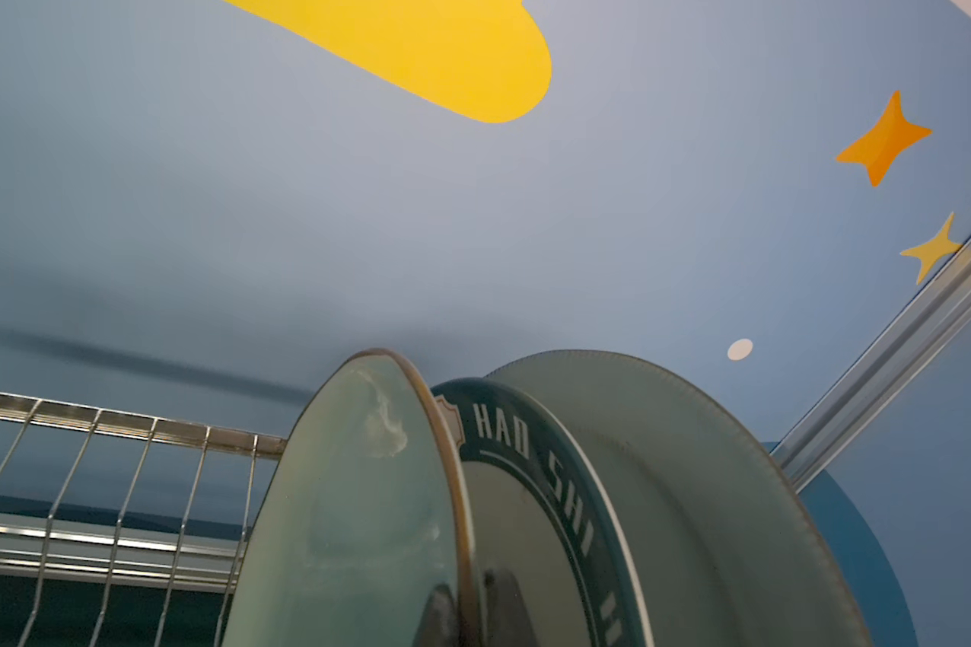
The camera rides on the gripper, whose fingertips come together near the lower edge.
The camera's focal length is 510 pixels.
- For the green-lettered rim plate at 552,498, what's the left/right correction for the gripper (m)? Number only. Use signs: + is left.
= -0.028
- How far away from the viewer does the green-lettered rim plate at 552,498 sit (m)? Number only.
= 0.147
